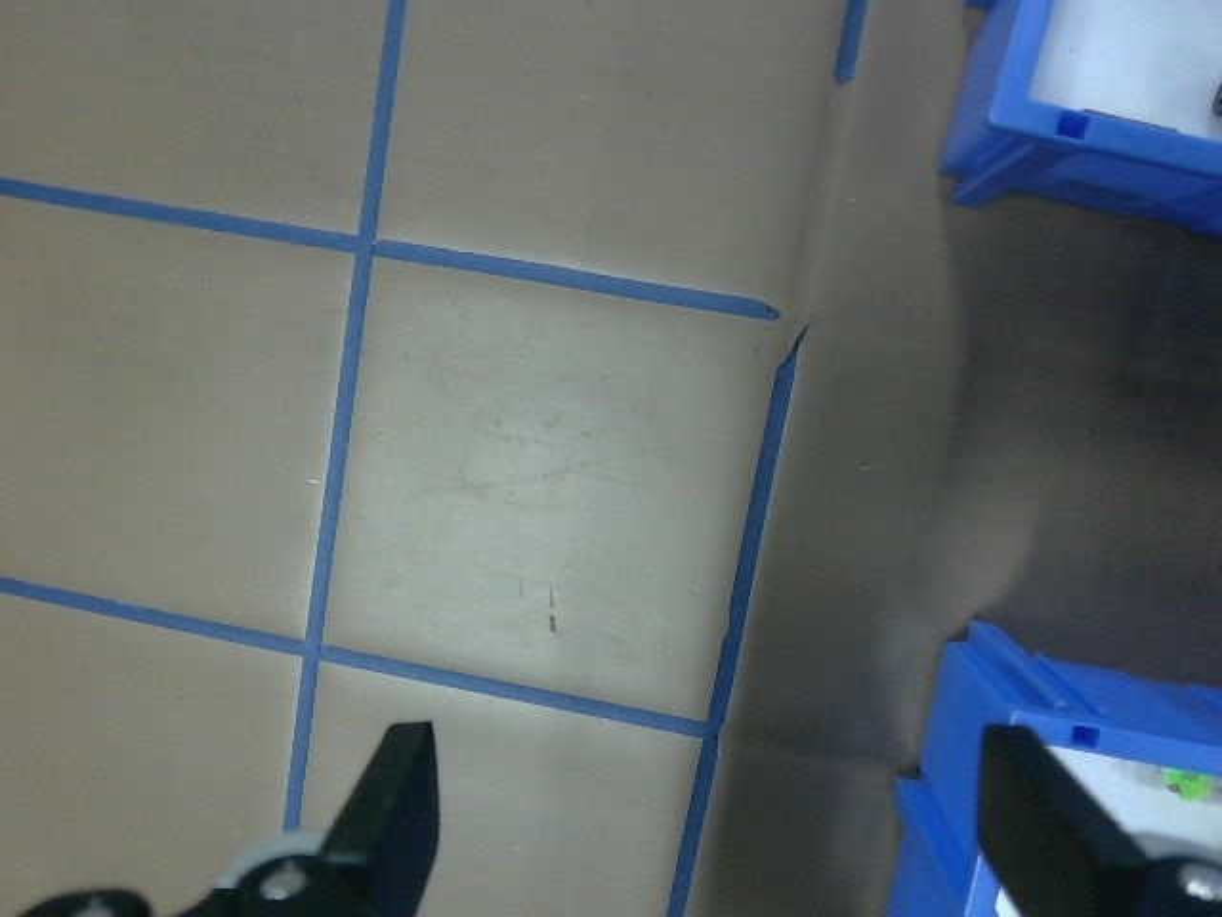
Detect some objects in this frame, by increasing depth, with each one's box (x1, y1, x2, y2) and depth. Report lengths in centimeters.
1. blue plastic bin: [943, 0, 1222, 235], 35.1 cm
2. green object: [1165, 768, 1214, 802], 42.0 cm
3. blue plastic bin: [888, 623, 1222, 917], 42.7 cm

